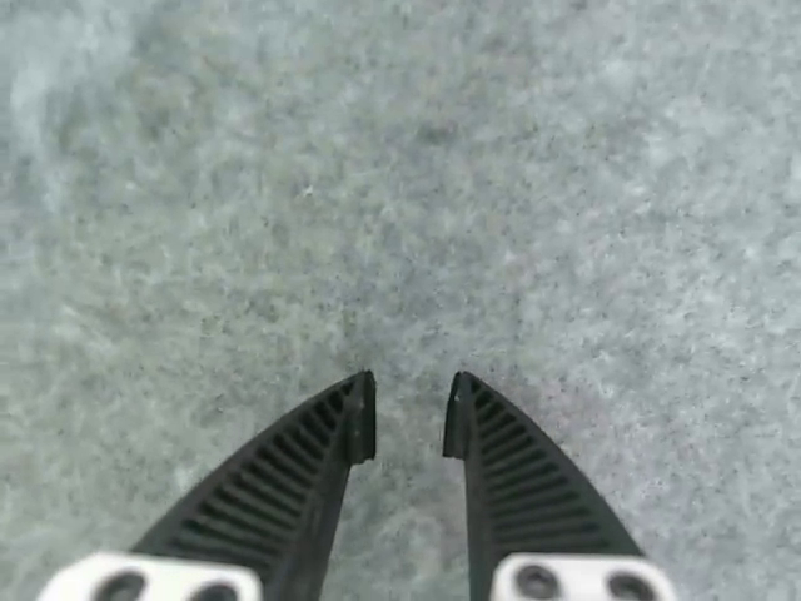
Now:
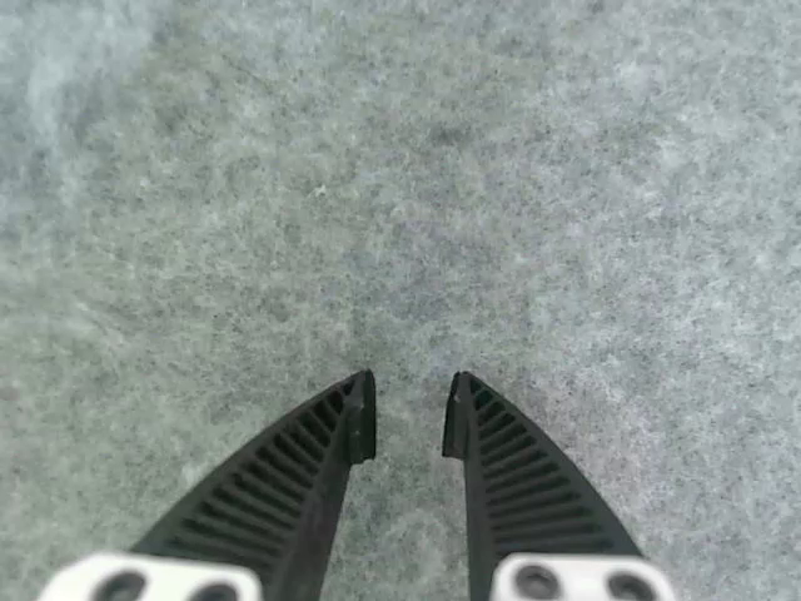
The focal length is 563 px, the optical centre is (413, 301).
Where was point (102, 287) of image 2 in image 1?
[89, 293]
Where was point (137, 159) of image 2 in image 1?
[121, 165]
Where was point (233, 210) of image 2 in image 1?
[219, 214]
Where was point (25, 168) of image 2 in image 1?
[10, 175]
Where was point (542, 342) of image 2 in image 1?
[534, 339]
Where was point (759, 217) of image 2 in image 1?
[748, 210]
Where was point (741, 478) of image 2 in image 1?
[736, 472]
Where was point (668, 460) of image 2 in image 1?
[663, 454]
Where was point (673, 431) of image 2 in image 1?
[667, 425]
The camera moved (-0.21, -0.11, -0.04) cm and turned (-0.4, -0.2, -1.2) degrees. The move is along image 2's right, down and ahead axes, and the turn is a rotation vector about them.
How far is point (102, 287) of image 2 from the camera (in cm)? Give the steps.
Same point in image 1: (89, 293)
Lens distortion: small
Corrected for the turn = (89, 293) rotated by (0.4, 0.2, 1.2) degrees = (92, 282)
Shift in x = 92 - 102 = -10 px
Pixels from centre = 92 - 413 = -321 px
Depth = (focal length * move right - pixels from centre * move ahead) / shift = (563 * (-0.21) - (-321) * (-0.04)) / (-10) = (-118.23 - 12.84) / (-10) = -131.07 / (-10) = 13.1 cm
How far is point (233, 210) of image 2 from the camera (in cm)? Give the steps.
Same point in image 1: (219, 214)
Lens distortion: small
Corrected for the turn = (219, 214) rotated by (0.4, 0.2, 1.2) degrees = (223, 206)
Shift in x = 223 - 233 = -10 px
Pixels from centre = 223 - 413 = -190 px
Depth = (focal length * move right - pixels from centre * move ahead) / shift = (563 * (-0.21) - (-190) * (-0.04)) / (-10) = (-118.23 - 7.6) / (-10) = -125.83 / (-10) = 12.6 cm
